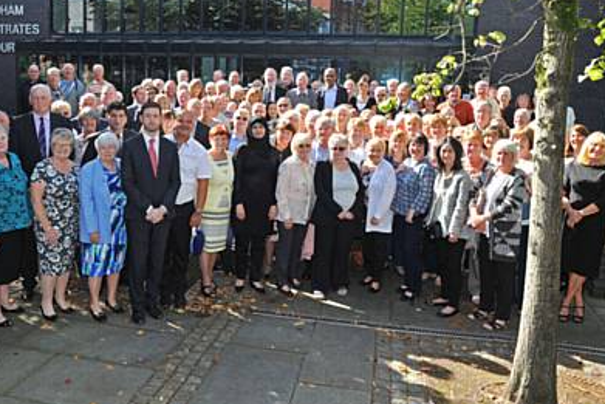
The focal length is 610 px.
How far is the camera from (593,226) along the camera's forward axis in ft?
21.8

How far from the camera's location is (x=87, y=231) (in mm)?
5717

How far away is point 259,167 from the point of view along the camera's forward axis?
6.69m

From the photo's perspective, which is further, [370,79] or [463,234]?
[370,79]

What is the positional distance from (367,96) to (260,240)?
5319 millimetres

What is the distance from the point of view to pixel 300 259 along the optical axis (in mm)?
7202

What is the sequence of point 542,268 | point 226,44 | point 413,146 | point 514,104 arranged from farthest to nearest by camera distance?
point 226,44 → point 514,104 → point 413,146 → point 542,268

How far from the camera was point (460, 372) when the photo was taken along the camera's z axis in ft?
17.7

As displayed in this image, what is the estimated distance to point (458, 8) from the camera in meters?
5.02

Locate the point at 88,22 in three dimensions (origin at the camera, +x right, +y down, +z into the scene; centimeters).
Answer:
(-701, -589, 1902)

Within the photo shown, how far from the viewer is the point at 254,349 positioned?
555 cm

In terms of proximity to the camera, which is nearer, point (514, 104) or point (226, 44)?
point (514, 104)

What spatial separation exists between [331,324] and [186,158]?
2.23 m

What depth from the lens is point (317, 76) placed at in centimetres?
1715

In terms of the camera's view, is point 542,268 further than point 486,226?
No

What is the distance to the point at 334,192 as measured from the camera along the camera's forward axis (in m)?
6.77

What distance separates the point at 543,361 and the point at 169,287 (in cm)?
355

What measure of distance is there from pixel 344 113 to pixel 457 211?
2.07 meters

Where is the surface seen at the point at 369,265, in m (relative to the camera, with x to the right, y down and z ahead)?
(0.77, 0.74, 7.39)

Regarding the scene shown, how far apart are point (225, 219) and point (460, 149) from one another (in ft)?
8.52

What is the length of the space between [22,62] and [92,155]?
15326 mm

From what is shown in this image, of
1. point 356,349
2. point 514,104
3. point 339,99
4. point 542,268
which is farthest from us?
point 514,104

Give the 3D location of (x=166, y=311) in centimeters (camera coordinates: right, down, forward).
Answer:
(-141, 113, 623)
